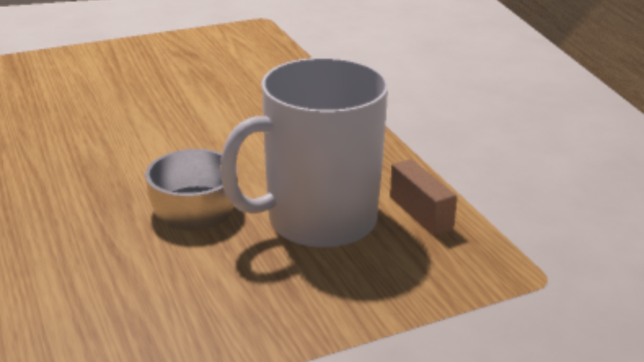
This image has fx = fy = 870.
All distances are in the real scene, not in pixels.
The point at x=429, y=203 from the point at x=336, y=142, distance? Approx. 3.5 inches.
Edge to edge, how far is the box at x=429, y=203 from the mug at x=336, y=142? Approx. 0.6 inches.
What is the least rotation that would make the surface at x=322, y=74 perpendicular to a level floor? Approx. 0 degrees.
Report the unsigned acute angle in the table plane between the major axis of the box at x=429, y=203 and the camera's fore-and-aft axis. Approx. 29 degrees.
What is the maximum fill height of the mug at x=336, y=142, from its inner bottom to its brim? Approx. 3.9 inches.
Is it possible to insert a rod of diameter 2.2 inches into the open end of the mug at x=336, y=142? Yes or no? Yes.
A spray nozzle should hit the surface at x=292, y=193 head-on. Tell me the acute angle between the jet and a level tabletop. Approx. 2 degrees.
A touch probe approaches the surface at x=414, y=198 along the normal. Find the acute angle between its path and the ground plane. Approx. 1 degree.
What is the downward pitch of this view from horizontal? Approx. 32 degrees.
